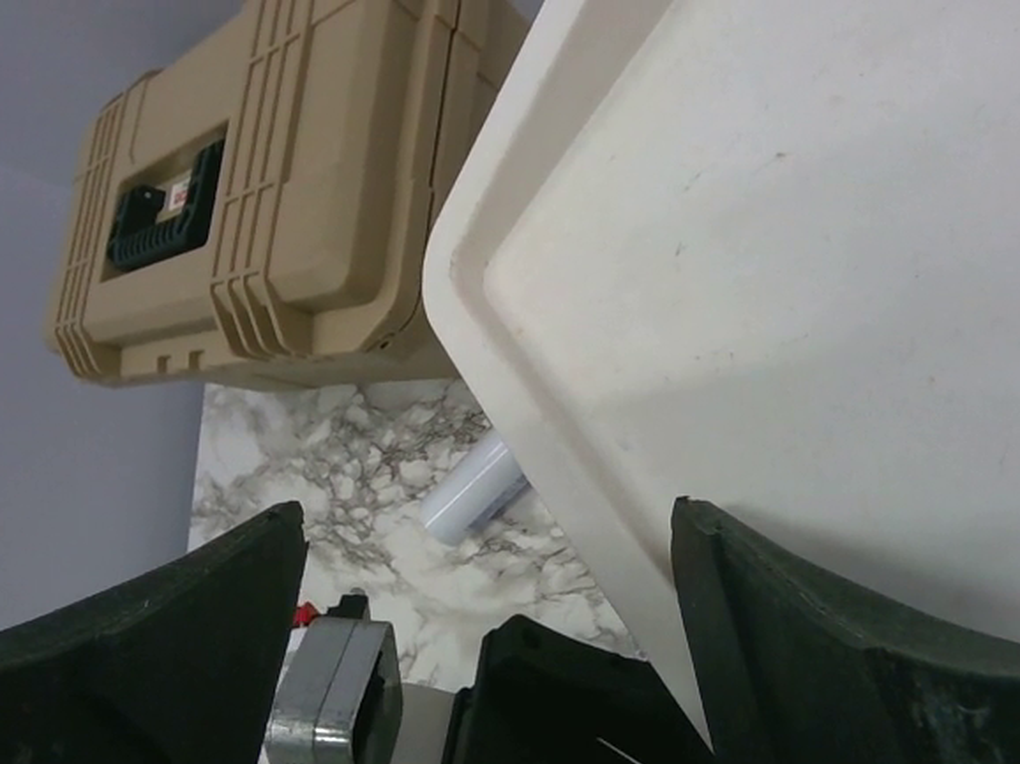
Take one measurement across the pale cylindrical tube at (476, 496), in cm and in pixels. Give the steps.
Physical span ≈ 4.3 cm
Edge pixels: (452, 471), (495, 515)
Span in pixels = √((495 − 452)² + (515 − 471)²) = 62 px
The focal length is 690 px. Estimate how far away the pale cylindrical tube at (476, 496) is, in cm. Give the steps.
Depth = focal length × physical span / span in pixels = 690 × 4.3 / 62 = 47.9 cm
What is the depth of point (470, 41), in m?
0.36
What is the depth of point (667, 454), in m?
0.16
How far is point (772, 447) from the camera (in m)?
0.14
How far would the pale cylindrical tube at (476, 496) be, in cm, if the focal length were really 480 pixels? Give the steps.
Depth = focal length × physical span / span in pixels = 480 × 4.3 / 62 = 33.3 cm
